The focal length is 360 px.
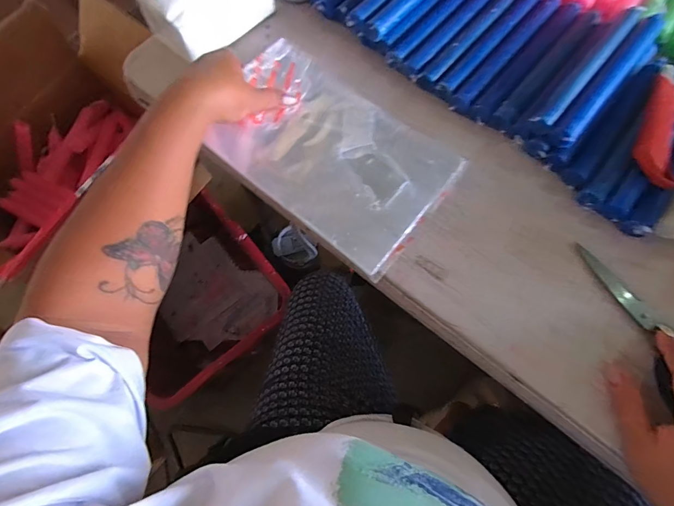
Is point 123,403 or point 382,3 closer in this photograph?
point 123,403

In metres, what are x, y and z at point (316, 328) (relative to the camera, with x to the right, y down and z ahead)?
(-0.030, 0.111, 0.525)

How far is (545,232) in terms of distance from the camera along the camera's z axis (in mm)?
343

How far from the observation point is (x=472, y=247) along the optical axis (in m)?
0.343

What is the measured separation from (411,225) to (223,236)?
0.916 m

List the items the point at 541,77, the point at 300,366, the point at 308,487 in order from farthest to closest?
1. the point at 300,366
2. the point at 541,77
3. the point at 308,487

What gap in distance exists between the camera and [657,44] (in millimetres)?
403

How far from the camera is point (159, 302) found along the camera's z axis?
312 mm

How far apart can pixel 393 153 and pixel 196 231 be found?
36.98 inches

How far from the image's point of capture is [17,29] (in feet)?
1.970

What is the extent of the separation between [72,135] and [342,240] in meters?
0.718

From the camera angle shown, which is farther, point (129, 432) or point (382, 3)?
point (382, 3)

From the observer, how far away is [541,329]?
317mm

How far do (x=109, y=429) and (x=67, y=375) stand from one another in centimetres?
4.2

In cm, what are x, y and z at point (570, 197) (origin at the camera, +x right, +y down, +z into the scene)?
(23.4, -5.6, 35.6)

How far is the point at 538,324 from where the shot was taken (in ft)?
1.046

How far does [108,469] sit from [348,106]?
0.369 metres

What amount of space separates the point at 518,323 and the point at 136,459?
0.309 meters

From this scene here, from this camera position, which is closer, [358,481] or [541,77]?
[358,481]

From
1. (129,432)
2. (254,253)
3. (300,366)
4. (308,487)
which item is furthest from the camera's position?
(254,253)

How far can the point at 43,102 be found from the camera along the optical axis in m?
0.695

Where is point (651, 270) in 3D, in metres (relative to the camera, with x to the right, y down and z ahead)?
(0.292, 0.016, 0.331)

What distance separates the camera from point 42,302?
253mm
